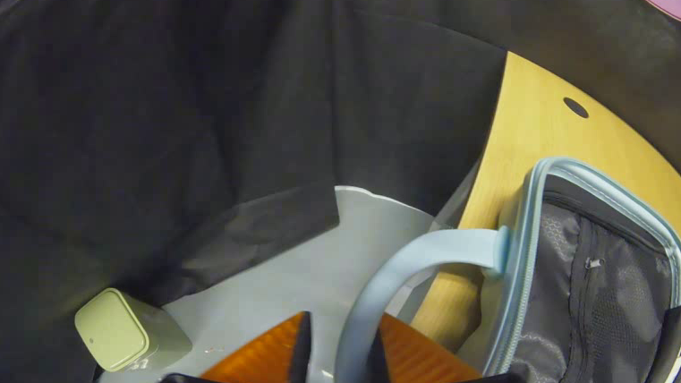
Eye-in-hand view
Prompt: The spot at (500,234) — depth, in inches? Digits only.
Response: 5.4

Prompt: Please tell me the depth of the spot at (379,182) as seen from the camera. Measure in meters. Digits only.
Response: 0.909

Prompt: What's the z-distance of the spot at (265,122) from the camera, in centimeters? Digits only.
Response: 57.1

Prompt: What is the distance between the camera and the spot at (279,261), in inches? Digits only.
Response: 34.4

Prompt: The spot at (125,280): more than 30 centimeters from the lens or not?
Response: yes

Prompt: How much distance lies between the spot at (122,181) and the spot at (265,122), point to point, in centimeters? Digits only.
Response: 31.8

